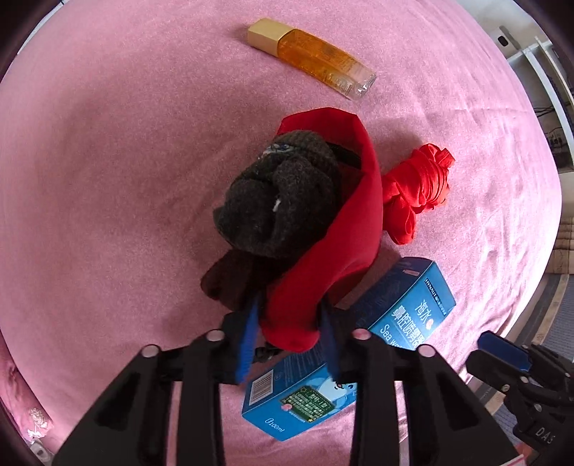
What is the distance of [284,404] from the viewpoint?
11.7 cm

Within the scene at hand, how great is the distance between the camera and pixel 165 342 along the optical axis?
154 millimetres

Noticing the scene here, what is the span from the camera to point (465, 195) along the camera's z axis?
0.569 ft

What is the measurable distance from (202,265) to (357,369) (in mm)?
127

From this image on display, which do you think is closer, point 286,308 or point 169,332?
point 286,308

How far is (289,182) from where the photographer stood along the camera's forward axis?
8.8cm

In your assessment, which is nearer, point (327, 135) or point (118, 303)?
point (327, 135)

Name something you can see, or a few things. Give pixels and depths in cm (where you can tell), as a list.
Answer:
- gold cap (269, 36)
- blue nasal spray box (405, 312): 12.1 cm
- pink velvety cover (108, 179): 14.3 cm
- red fabric pouch (323, 251): 8.7 cm
- knotted red plastic bag (420, 186): 13.5 cm

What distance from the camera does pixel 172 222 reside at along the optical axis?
0.151 meters

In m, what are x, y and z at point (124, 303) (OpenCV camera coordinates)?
(-0.144, 0.056, 0.150)

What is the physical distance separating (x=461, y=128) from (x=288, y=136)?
0.224m

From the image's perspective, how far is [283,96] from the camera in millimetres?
153

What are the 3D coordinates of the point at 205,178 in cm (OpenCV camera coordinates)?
(-6.1, -4.6, 15.1)

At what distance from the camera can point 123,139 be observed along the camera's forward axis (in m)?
0.142

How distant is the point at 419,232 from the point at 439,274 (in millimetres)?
56

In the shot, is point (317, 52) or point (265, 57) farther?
point (265, 57)

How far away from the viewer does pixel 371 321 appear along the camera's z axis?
124mm

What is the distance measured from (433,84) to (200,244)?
0.298 metres
